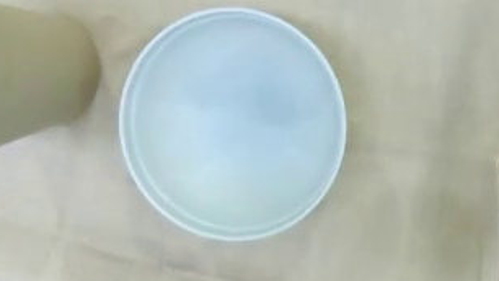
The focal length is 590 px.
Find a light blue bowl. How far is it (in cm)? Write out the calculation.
Position in the image: (230, 98)
Edges: (233, 8), (233, 239)
Apparent size = 239 - 8 = 231 px
True size ≈ 13.2 cm
Depth = focal length · true size / apparent size = 590 · 13.2 / 231 = 33.7 cm
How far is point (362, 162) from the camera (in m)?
0.337
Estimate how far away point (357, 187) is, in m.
0.340
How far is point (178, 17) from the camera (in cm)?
34.2
